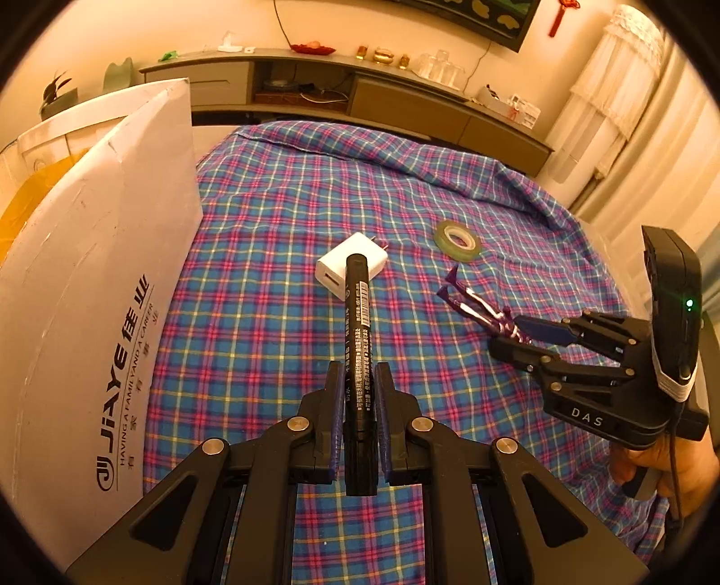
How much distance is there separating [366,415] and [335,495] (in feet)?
0.201

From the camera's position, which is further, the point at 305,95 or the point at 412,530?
the point at 305,95

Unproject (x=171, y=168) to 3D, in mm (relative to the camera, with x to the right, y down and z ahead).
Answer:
(-103, -73, 117)

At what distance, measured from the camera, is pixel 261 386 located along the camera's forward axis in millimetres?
147

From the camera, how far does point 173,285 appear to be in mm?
158

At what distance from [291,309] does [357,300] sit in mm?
53

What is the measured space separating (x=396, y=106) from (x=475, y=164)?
3.435ft

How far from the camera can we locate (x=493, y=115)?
43.19 inches

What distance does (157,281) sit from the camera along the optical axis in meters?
0.130

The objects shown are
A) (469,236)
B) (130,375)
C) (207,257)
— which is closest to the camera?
(130,375)

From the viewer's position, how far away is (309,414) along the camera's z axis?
8.6cm

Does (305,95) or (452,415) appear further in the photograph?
(305,95)

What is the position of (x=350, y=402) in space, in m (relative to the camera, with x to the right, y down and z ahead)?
(-0.002, 0.043, 0.111)

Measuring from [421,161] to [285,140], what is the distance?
0.172 metres

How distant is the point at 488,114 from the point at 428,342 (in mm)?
1444

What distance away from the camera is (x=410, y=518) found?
0.118m

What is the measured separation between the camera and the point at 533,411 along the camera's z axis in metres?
0.171

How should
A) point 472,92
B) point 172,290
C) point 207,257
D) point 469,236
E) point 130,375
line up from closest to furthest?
point 130,375, point 172,290, point 207,257, point 469,236, point 472,92

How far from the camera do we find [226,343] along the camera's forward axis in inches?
6.11

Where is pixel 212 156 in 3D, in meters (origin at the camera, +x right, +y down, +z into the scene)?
(-0.164, -0.162, 0.257)

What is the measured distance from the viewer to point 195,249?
187mm

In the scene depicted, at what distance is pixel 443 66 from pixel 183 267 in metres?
1.571

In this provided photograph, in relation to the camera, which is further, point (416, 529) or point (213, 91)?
point (213, 91)
